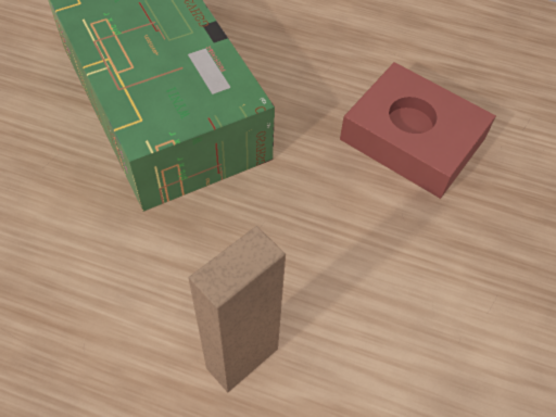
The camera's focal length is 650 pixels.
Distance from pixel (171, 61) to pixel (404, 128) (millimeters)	200
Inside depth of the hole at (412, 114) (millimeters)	14
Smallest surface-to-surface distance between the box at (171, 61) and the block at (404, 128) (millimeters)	62
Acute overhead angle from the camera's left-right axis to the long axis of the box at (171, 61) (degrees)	62
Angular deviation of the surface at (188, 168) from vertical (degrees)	0
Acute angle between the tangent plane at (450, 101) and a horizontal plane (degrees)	0
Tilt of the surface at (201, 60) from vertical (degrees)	90
